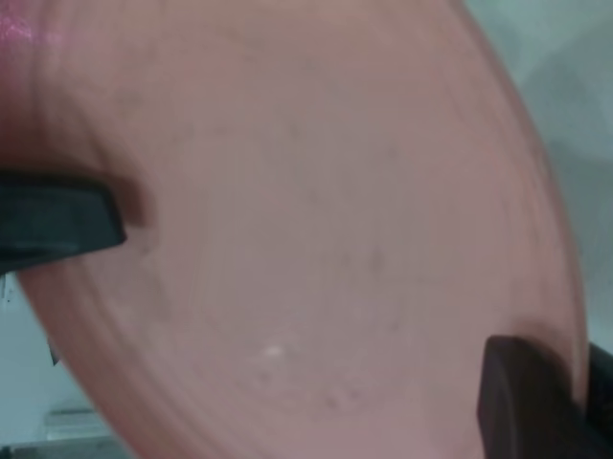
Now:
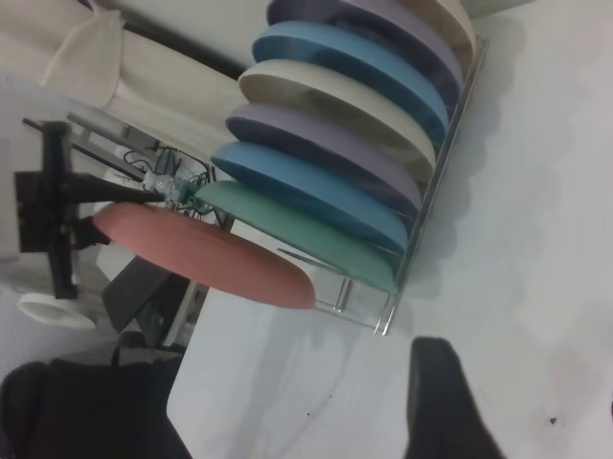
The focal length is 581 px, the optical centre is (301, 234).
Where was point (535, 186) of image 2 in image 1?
out of view
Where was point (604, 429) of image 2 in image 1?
out of view
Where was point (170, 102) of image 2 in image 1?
out of view
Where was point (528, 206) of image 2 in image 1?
out of view
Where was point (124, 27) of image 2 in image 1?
out of view
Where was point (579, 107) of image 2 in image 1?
out of view
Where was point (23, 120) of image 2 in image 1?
out of view
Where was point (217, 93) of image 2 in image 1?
out of view
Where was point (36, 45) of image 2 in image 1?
out of view
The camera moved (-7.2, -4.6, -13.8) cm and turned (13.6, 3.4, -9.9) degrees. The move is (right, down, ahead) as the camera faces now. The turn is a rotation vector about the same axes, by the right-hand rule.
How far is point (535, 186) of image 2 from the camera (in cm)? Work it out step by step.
In image 1: out of view, so can't triangulate
Depth ≈ 43.4 cm
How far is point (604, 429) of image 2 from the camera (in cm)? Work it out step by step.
In image 1: out of view, so can't triangulate
Depth ≈ 33.4 cm
